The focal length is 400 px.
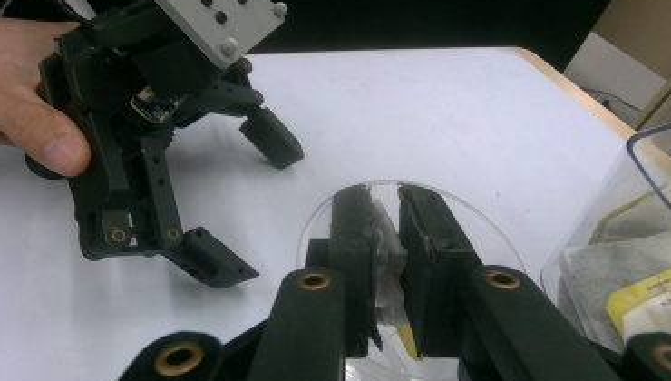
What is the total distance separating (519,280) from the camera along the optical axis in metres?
0.07

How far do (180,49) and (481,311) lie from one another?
141mm

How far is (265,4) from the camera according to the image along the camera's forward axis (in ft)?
0.56

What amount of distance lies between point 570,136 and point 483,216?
0.16 metres

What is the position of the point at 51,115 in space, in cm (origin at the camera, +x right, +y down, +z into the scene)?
(-10.7, -2.9, 15.1)

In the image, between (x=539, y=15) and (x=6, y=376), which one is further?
(x=539, y=15)

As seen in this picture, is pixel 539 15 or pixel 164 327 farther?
pixel 539 15

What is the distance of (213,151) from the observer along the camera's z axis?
27.2 cm

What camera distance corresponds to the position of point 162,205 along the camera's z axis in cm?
16.9

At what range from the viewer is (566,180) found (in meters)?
0.31

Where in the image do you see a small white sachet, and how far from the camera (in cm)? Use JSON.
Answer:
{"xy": [390, 273], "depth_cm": 9.1}

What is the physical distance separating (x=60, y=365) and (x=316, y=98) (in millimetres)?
246

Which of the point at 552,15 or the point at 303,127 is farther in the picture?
the point at 552,15

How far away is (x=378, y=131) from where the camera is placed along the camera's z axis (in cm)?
31.5

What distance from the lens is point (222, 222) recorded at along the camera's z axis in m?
0.23

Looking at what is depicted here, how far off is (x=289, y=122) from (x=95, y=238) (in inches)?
7.11

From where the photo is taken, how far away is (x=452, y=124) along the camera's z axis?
33.8cm

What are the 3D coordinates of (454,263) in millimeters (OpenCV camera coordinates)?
(23, 14, 76)

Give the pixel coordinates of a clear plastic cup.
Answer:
(492, 227)
